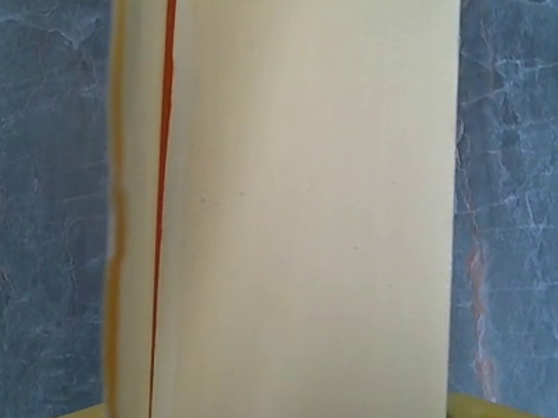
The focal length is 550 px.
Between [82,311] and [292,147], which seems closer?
[292,147]

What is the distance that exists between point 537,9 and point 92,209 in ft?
0.523

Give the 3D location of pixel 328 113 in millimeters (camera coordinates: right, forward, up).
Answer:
(6, 70, 12)

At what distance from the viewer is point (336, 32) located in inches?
2.78

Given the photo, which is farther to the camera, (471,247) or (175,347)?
(471,247)

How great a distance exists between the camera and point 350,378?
0.229 ft

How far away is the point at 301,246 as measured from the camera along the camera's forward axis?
2.75 inches

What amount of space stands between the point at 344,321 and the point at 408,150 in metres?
0.024

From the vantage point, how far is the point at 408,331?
0.231 feet

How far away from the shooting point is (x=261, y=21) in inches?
2.75

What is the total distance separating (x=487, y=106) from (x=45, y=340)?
0.540ft

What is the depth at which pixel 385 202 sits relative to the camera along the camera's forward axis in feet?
0.232

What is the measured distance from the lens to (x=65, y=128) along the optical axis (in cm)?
18.7

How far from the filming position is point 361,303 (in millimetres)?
70

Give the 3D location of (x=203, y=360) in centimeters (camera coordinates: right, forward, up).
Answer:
(-0.9, 6.8, -1.9)

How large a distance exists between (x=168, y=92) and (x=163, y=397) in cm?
3.8

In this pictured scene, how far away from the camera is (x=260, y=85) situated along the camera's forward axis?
0.070m

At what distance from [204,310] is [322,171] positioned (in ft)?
0.076

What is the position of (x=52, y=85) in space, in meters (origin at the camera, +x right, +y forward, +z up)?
(-0.078, 0.189, 0.042)
